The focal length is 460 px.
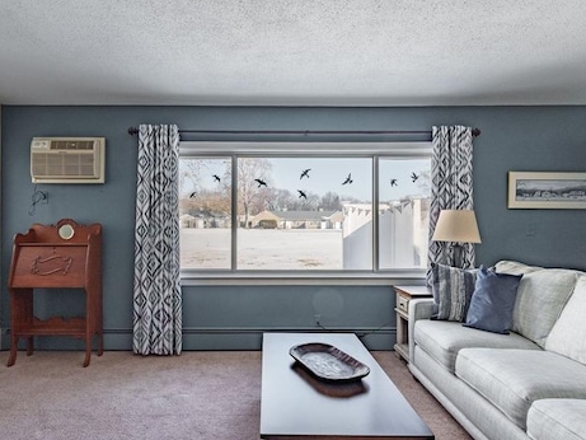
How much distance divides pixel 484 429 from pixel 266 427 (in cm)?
129

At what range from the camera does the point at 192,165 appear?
445 centimetres

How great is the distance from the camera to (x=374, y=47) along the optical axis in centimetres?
304

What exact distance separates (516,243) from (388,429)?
3.37m

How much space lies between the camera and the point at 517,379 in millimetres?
2174

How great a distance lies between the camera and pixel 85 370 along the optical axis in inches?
144

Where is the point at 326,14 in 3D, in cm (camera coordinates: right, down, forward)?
(18, -114, 257)

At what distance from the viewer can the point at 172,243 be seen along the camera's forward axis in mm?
4167

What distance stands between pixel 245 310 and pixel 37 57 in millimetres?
2702

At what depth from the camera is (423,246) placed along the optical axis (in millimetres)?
4532

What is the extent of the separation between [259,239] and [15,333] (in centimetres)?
230

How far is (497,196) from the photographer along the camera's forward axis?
4.48m

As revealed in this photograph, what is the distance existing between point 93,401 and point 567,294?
10.5 ft

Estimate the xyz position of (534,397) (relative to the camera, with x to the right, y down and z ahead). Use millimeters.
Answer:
(1065, 785, 2043)

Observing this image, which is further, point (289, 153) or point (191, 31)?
point (289, 153)

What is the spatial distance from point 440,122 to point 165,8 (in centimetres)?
292

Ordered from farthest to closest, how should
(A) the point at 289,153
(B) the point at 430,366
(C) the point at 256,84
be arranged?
1. (A) the point at 289,153
2. (C) the point at 256,84
3. (B) the point at 430,366

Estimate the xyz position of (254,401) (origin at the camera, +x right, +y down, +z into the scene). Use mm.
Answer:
(-262, 1240, 3067)

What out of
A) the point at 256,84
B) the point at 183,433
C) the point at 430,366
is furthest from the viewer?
the point at 256,84

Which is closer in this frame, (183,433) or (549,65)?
(183,433)

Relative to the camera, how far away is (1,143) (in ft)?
13.9

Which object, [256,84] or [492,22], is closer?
[492,22]

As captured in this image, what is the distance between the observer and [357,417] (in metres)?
1.79
